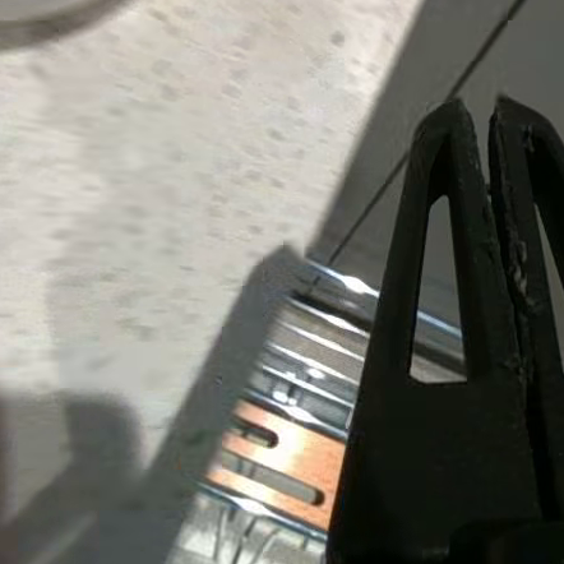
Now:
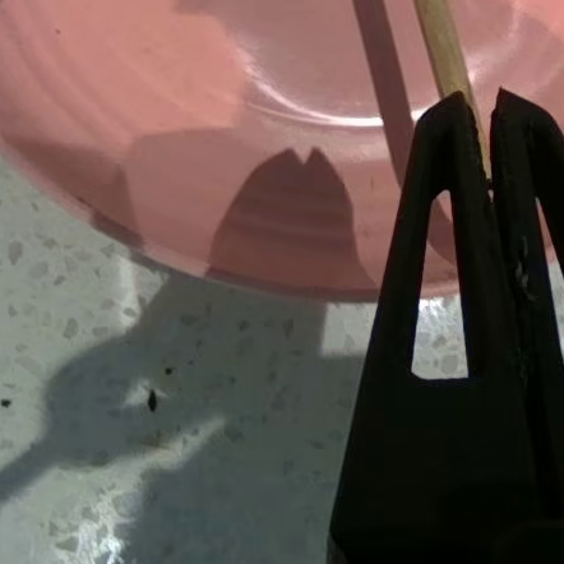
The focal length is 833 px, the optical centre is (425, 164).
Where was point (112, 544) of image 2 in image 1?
out of view
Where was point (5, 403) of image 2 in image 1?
out of view
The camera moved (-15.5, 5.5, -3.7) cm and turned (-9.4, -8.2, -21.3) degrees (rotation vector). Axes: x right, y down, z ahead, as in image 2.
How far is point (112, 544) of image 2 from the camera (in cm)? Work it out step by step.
In image 1: out of view, so can't triangulate
Estimated depth ≈ 19.3 cm
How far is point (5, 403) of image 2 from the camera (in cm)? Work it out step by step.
In image 1: out of view, so can't triangulate
Estimated depth ≈ 19.2 cm
